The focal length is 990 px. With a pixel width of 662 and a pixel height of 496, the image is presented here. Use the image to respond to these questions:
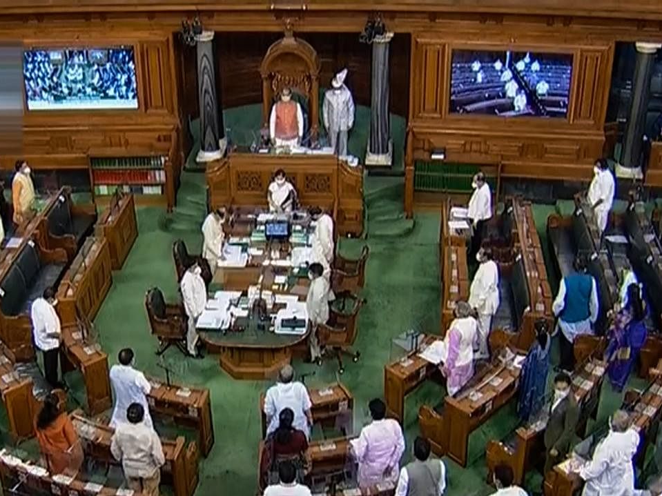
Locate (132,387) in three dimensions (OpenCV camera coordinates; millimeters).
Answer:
(-2024, 1425, 10080)

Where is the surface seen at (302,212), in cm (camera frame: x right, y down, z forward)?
(-43, -53, 1463)

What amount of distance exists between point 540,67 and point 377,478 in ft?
27.1

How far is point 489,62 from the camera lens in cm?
1561

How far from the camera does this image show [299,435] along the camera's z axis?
9.25m

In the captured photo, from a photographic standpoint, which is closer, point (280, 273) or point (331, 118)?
point (280, 273)

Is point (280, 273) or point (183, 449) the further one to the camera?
point (280, 273)

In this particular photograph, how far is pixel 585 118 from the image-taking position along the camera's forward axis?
1579 cm

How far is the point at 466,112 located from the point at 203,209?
4.52m

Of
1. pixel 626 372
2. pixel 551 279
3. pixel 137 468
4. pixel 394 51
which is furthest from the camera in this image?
pixel 394 51

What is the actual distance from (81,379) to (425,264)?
17.8 feet

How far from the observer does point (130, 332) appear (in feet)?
43.0

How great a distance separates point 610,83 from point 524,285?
15.9 feet

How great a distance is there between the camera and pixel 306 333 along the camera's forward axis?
11.9 metres

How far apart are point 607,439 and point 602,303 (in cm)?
353

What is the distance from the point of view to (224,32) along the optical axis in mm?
17962

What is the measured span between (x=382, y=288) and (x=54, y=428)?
6018 millimetres

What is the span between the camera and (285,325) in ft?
39.2

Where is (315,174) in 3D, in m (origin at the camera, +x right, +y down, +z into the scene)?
(-0.23, -1.12, 14.98)

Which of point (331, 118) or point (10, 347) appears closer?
point (10, 347)

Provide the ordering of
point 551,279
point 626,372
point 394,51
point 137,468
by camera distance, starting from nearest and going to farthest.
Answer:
point 137,468 → point 626,372 → point 551,279 → point 394,51

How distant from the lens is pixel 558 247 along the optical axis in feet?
47.4

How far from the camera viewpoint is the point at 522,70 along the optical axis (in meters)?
15.6
